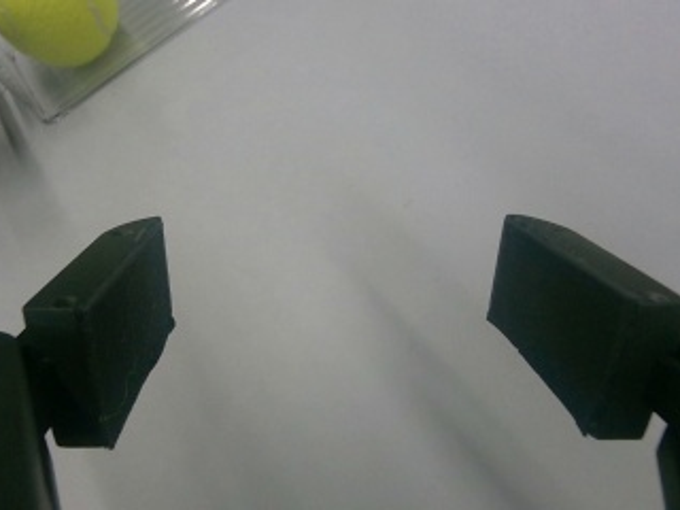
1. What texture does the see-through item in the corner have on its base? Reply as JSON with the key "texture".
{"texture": "ridged"}
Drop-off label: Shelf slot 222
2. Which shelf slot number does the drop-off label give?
The label gives shelf slot 222.
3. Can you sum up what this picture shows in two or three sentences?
Two dark gripper fingers reach in from the left and right over a mostly empty, pale grey-white surface. In the upper left corner, a yellow-green tennis ball sits in a clear plastic tray, and both are only partly in view.
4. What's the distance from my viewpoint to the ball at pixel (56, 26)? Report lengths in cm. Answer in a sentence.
From where the picture was taken, the ball at pixel (56, 26) is about 23.0cm away.
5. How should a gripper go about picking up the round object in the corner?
Close the fingers evenly on opposite sides of it with a gentle squeeze, then lift it straight up so it clears the sides around it.
